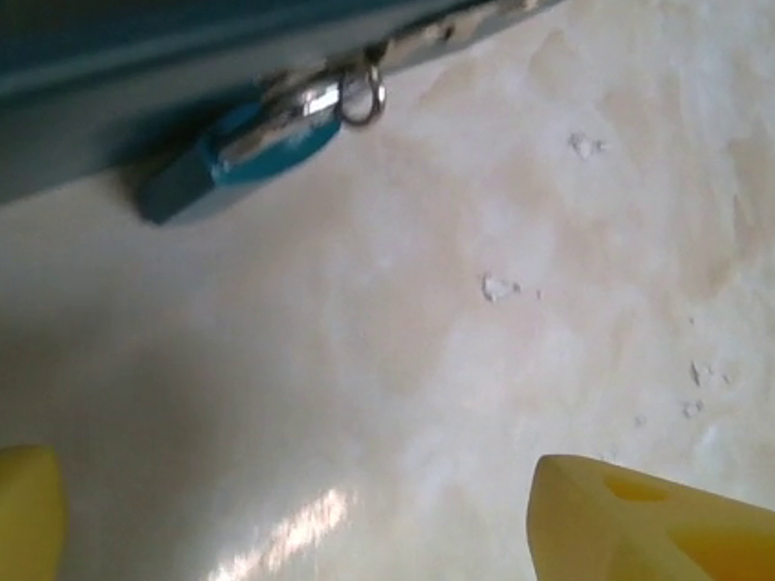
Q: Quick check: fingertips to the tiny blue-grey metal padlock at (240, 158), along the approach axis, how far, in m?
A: around 0.018 metres
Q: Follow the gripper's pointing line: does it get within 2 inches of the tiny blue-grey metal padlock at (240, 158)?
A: yes
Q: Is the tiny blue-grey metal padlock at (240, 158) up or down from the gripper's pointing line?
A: up
